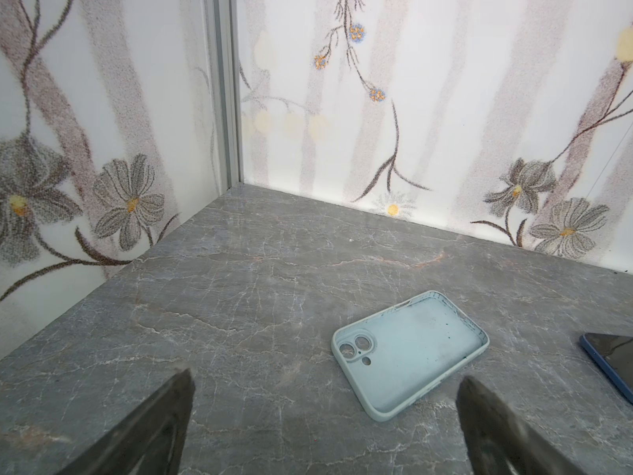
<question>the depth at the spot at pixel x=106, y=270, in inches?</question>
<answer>13.0 inches</answer>
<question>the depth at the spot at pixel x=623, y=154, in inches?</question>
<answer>14.5 inches</answer>
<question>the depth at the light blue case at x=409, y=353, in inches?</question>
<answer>9.5 inches</answer>
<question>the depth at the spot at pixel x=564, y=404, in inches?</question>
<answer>8.6 inches</answer>
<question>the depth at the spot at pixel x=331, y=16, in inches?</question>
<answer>15.0 inches</answer>
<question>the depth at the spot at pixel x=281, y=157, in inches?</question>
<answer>19.7 inches</answer>
